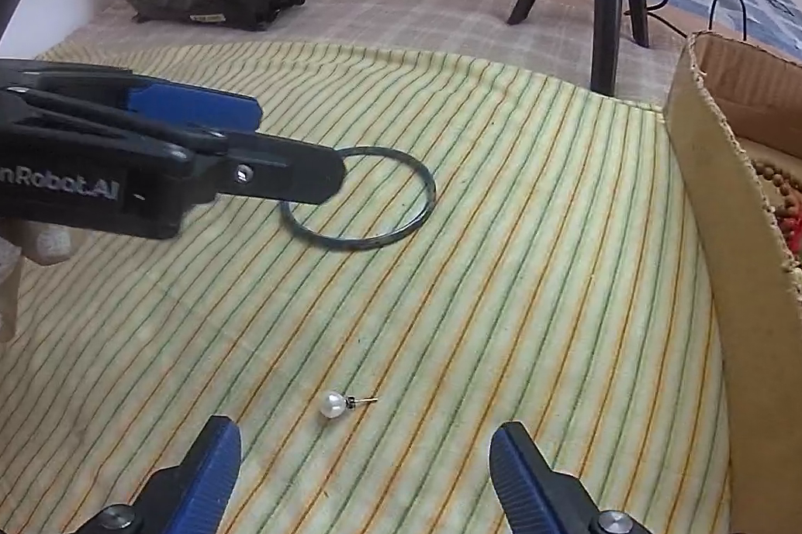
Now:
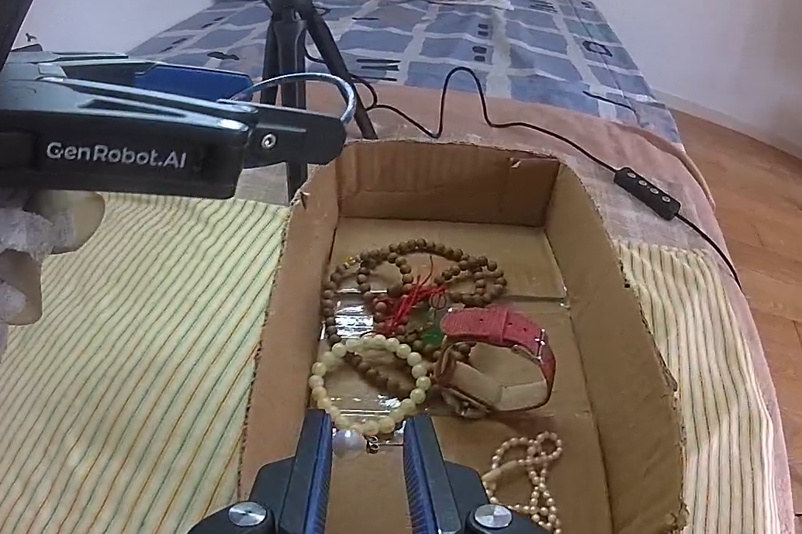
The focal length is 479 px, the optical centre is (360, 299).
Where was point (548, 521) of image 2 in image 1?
out of view
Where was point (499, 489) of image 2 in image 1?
out of view
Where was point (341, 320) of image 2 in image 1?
hidden
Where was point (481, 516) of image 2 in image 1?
on the gripper
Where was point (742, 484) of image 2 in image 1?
out of view
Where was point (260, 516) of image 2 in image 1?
on the gripper
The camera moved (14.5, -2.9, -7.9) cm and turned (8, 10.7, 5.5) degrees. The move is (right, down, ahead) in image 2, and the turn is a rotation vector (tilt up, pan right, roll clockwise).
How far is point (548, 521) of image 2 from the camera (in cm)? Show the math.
Same point in image 1: out of view, so can't triangulate
Depth ≈ 18.9 cm
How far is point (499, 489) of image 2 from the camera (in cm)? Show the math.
Same point in image 1: out of view, so can't triangulate
Depth ≈ 20.6 cm
